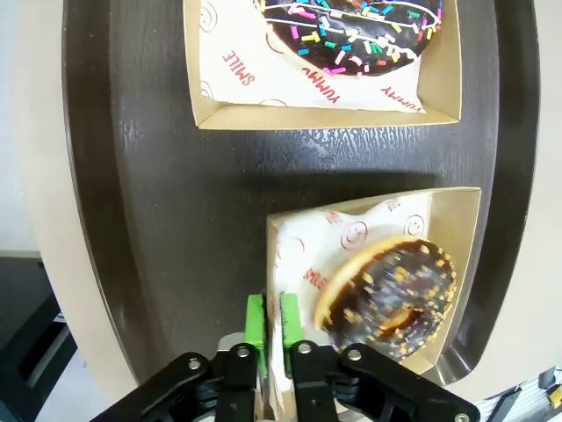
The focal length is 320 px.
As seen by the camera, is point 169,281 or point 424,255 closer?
point 424,255

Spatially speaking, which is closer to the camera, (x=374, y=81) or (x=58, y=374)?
(x=374, y=81)

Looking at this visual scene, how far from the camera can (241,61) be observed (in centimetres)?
15.2

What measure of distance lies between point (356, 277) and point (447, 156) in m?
0.104

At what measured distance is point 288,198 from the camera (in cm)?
18.7

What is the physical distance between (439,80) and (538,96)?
81mm

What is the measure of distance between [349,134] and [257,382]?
140mm

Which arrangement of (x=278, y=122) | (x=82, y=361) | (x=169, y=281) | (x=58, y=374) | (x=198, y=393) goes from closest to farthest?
(x=198, y=393) < (x=278, y=122) < (x=169, y=281) < (x=58, y=374) < (x=82, y=361)

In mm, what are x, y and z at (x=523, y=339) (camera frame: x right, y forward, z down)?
(271, 261, 139)

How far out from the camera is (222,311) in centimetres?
21.2

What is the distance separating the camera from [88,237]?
0.163 m

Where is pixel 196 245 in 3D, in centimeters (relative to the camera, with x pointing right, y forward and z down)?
(-5.3, 19.5, 1.9)

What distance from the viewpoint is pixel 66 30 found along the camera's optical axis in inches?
4.80

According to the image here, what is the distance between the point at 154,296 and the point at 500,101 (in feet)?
0.909

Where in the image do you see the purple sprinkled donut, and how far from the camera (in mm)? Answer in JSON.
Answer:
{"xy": [352, 32], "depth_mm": 118}

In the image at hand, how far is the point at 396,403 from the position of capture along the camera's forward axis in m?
0.077

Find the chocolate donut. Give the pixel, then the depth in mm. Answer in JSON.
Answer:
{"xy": [386, 294], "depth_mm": 146}

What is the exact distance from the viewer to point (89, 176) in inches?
6.24

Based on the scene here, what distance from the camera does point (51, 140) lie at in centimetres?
16.7
